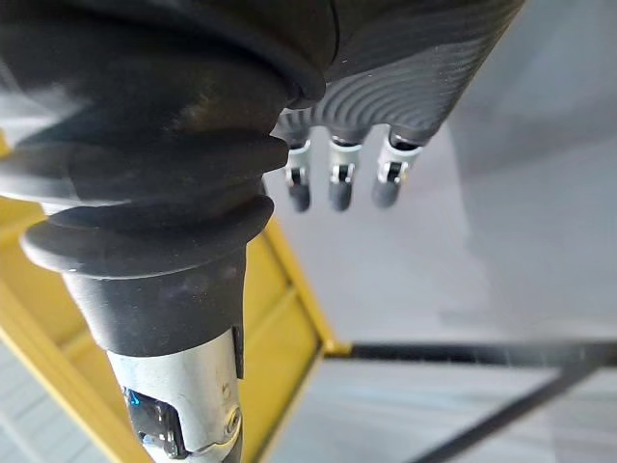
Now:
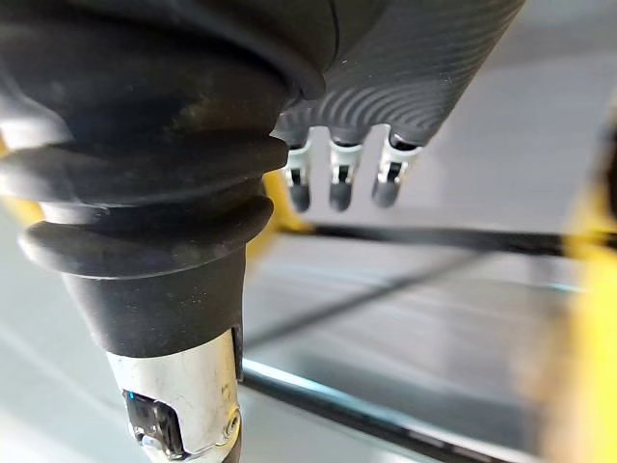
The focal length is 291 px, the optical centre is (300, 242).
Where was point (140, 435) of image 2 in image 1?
on the gripper
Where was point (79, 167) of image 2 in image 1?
on the gripper
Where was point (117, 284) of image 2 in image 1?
on the gripper
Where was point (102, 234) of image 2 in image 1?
on the gripper
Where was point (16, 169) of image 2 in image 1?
on the gripper
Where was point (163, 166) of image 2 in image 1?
on the gripper
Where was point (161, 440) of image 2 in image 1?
on the gripper
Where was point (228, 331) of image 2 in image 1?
on the gripper
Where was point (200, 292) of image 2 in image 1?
on the gripper
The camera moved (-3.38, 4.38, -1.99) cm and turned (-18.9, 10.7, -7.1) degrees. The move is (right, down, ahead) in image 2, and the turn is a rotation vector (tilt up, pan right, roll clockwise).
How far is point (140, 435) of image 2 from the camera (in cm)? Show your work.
Same point in image 1: it moves with the camera, so can't triangulate
Depth ≈ 8.3 cm
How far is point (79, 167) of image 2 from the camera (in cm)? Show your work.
Same point in image 1: it moves with the camera, so can't triangulate
Depth ≈ 4.5 cm
